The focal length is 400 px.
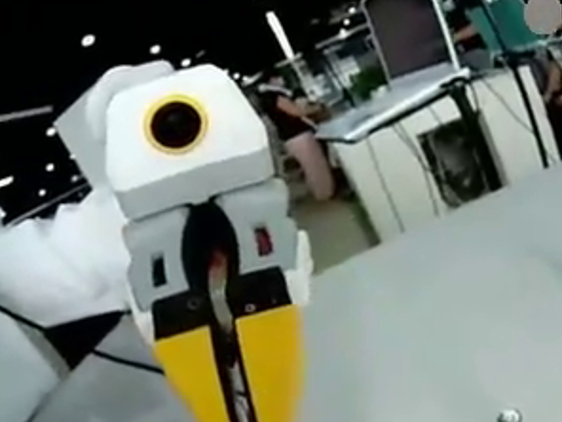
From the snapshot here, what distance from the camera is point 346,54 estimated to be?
16.431 feet

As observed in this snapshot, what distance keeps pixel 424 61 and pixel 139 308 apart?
2.474 ft

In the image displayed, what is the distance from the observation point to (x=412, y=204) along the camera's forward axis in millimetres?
2096

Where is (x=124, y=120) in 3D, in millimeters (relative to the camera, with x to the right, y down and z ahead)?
(-67, -43, 168)

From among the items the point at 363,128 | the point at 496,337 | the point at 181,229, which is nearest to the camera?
the point at 181,229

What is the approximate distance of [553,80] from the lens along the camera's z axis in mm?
1832

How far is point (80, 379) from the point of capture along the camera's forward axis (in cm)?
26.9

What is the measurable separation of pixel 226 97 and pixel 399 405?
0.26 meters

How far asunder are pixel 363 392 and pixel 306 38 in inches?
209.82

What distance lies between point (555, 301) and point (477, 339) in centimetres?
8.5

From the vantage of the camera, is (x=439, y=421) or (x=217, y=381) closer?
(x=217, y=381)

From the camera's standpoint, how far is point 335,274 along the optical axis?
57.5 cm

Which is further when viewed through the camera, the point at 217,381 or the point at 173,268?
the point at 173,268

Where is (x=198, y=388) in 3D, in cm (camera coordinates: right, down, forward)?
(-2.4, 5.2, 10.8)

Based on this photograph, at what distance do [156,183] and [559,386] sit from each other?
0.940 feet

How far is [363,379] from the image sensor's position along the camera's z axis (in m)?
0.33

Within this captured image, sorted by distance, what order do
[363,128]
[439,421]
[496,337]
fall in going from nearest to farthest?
[439,421], [496,337], [363,128]

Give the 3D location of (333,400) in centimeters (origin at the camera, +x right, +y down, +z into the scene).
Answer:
(4.9, 16.4, 32.6)

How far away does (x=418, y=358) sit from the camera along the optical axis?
12.76 inches

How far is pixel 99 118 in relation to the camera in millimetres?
191

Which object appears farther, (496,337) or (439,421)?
(496,337)

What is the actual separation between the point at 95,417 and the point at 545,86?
251.6 centimetres

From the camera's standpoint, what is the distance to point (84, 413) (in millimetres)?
247
